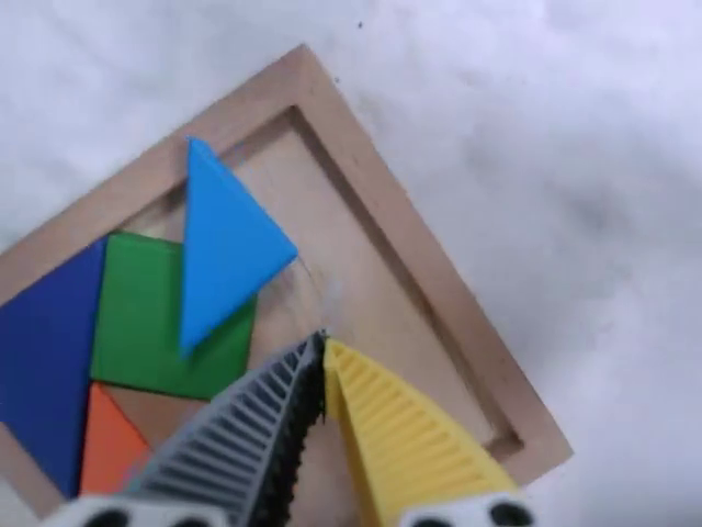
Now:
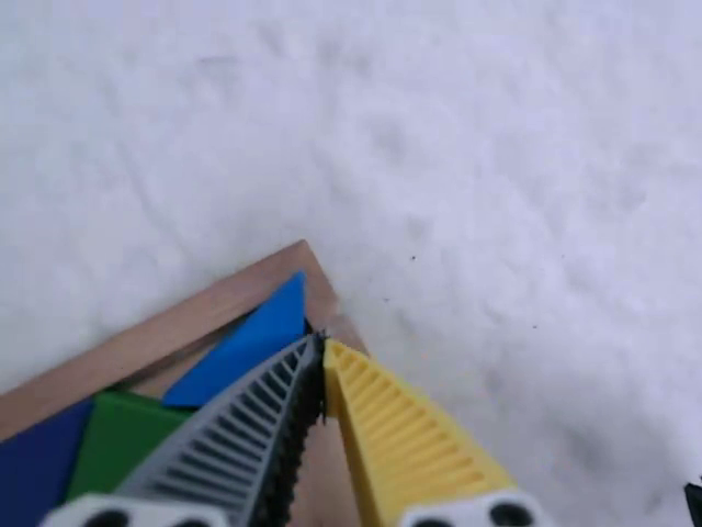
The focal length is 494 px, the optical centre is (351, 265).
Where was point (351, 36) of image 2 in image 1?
out of view
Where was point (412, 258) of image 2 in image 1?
[359, 25]
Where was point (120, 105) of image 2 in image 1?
out of view
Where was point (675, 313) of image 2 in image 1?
[680, 38]
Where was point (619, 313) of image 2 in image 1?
[612, 49]
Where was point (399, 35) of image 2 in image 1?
out of view
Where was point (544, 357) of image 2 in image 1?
[528, 115]
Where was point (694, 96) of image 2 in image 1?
out of view
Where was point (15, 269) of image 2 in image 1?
out of view
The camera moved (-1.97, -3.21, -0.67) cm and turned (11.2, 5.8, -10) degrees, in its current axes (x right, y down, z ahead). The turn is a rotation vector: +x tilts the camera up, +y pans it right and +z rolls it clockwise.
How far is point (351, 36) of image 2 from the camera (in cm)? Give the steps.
In image 1: out of view, so can't triangulate
Depth by eye ≈ 14.3 cm
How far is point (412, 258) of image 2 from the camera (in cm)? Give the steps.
In image 1: (359, 25)
Lens distortion: small
With the camera's turn undone = (359, 25) rotated by (-11.2, -5.8, 10) degrees = (341, 135)
Parallax in y = 135 - 258 = -123 px
Pixels from centre = 135 - 265 = -130 px
Depth = (focal length · move down - pixels from centre · move ahead) / parallax = (494 · (-3.21) - (-130) · (-0.67)) / (-123) = (-1585.74 - 87.1) / (-123) = -1672.84 / (-123) = 13.6 cm
